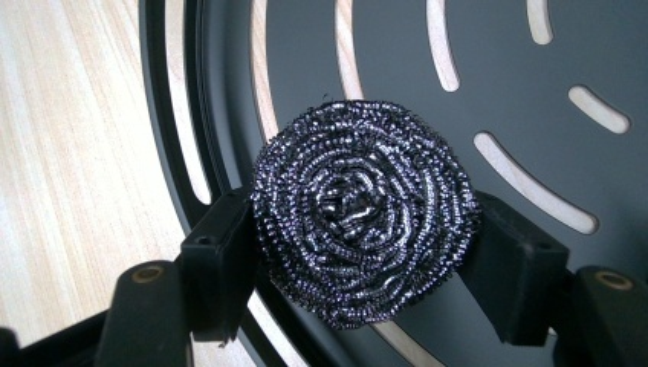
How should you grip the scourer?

Hold it gently but securely, since it can squash and its strands could snag.

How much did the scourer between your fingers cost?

Can't tell from a photo.

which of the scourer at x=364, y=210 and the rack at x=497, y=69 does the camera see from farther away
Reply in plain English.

It's the rack.

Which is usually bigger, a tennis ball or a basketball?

A basketball is much bigger than a tennis ball.

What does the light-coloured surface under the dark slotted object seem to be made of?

Wood, or something wood-look.

